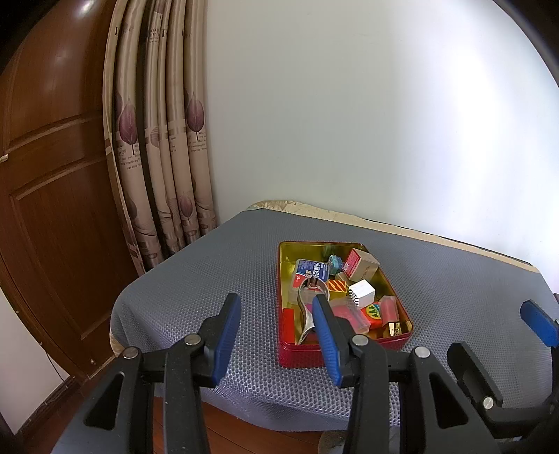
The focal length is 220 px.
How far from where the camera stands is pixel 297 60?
1.660ft

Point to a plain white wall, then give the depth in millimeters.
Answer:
(367, 122), 527 millimeters

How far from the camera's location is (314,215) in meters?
0.681

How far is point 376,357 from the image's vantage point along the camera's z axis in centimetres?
6.5

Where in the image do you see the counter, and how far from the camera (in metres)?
(217,279), 0.395 metres

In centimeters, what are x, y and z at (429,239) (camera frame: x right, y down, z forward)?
(46.2, -0.7, 52.8)

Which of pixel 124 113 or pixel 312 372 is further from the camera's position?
pixel 124 113

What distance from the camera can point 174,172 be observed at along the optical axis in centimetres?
71.9

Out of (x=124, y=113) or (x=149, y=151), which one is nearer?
(x=124, y=113)

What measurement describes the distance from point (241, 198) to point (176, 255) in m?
0.448

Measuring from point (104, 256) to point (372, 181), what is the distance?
0.978m

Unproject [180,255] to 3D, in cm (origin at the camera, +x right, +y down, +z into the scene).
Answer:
(-22.2, 3.2, 46.5)

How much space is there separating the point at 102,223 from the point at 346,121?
0.889 meters

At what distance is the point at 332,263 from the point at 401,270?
0.567ft

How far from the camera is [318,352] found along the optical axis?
215mm

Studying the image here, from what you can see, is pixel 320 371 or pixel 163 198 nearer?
pixel 320 371

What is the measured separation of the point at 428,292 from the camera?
34.1 cm

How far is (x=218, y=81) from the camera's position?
0.640 m

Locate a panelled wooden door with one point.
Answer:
(52,196)

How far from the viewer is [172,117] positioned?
617mm
